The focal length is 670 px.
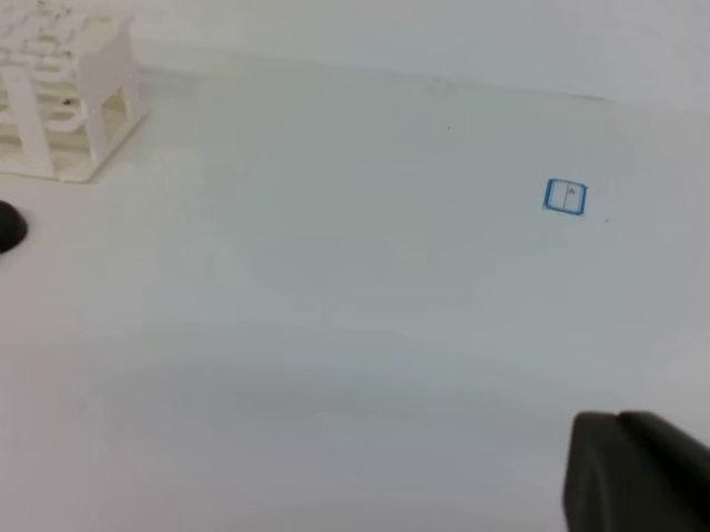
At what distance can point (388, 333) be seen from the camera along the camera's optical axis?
0.341 meters

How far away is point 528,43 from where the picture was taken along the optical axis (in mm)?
544

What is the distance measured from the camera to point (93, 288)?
345mm

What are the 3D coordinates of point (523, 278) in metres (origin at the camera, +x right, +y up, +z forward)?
(0.102, 0.004, 0.383)

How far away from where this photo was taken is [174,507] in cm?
26.1

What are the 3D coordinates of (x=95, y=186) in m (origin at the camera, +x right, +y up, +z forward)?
(-0.150, 0.060, 0.413)

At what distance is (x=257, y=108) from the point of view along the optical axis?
50.3 centimetres

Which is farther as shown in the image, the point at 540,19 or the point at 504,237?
the point at 540,19

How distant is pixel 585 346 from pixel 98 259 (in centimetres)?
25.9

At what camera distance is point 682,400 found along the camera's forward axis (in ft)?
1.075

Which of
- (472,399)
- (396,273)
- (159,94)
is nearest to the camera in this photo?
(472,399)

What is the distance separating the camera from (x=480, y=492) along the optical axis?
0.915 feet

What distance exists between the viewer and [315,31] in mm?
558

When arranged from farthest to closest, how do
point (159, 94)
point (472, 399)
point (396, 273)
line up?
point (159, 94) → point (396, 273) → point (472, 399)

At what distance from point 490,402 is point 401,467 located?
0.058 meters

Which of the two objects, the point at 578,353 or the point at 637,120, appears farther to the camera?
the point at 637,120

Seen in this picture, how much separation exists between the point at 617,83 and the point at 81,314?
0.455 metres

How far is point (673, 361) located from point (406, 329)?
5.38 inches

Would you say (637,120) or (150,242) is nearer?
(150,242)

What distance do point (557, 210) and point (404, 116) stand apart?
0.143 metres

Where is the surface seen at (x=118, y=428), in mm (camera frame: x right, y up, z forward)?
(-94, -60, 285)

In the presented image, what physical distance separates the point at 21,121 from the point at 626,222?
371 mm

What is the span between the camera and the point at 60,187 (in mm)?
409
